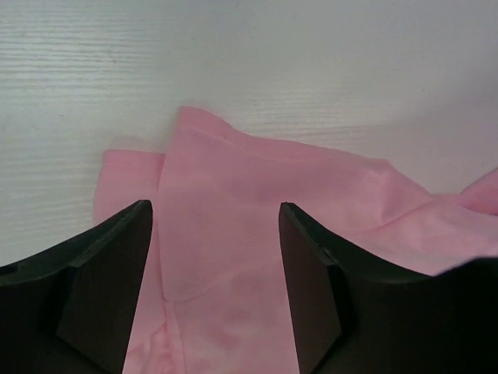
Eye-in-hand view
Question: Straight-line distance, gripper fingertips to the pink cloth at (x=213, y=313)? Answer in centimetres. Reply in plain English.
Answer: The pink cloth at (x=213, y=313) sits 13.2 centimetres from the gripper's fingertips.

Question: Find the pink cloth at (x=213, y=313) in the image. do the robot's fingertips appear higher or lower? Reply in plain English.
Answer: The robot's fingertips are higher in the image.

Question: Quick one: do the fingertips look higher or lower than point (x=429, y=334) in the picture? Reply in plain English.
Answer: In the picture, the fingertips appear higher than point (x=429, y=334).

